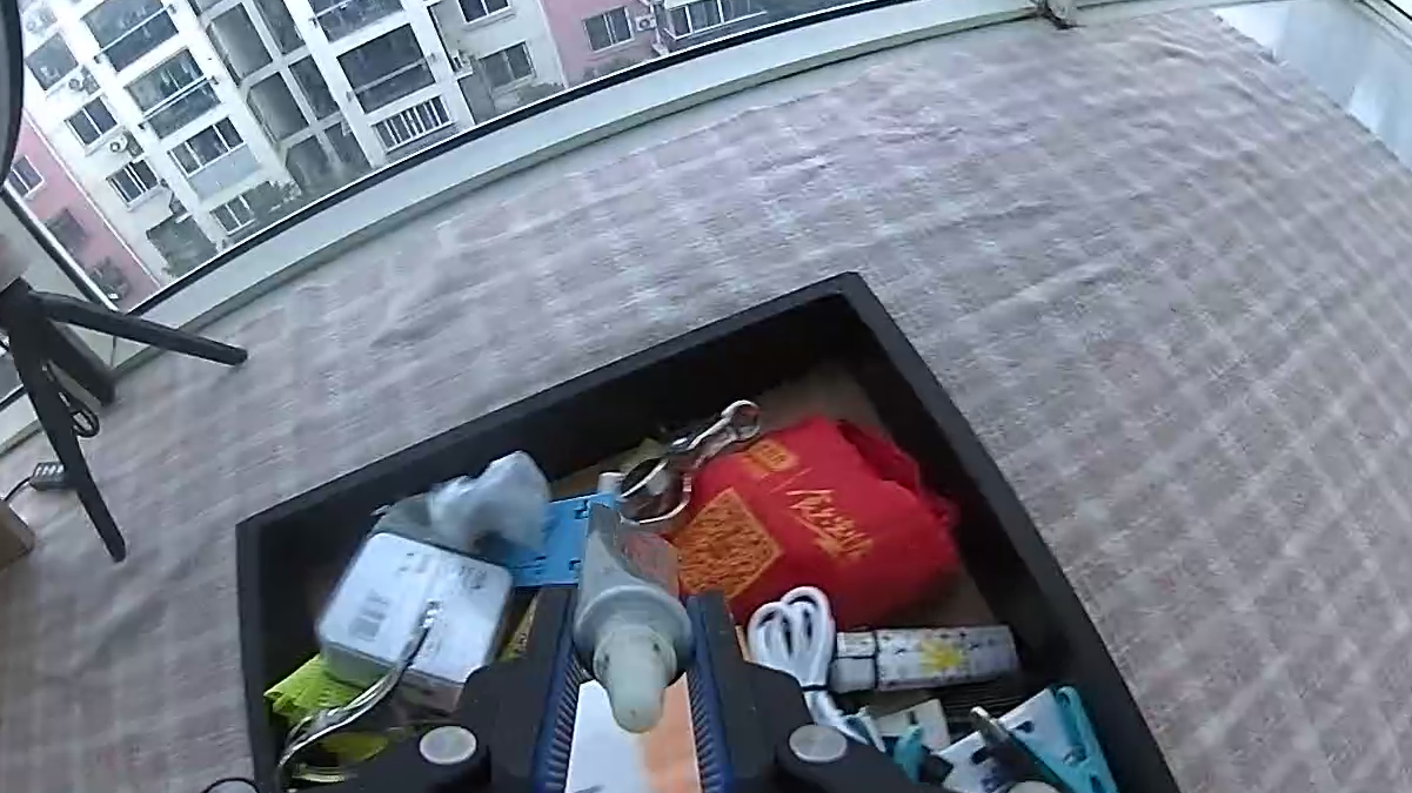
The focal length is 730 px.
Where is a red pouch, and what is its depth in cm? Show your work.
Pixel: (816, 503)
Edge pixels: (689, 514), (951, 529)
Span in pixels = sqrt((951 - 689)^2 + (529 - 514)^2) = 262 px
Physical span ≈ 10.0 cm
Distance = focal length * physical span / span in pixels = 730 * 10.0 / 262 = 27.9 cm
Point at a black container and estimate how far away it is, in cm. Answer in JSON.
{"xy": [594, 417], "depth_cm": 32.6}
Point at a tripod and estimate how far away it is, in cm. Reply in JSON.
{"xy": [32, 317], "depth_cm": 33.3}
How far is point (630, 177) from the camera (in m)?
0.471
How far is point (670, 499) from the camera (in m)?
0.281
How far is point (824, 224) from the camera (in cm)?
41.0
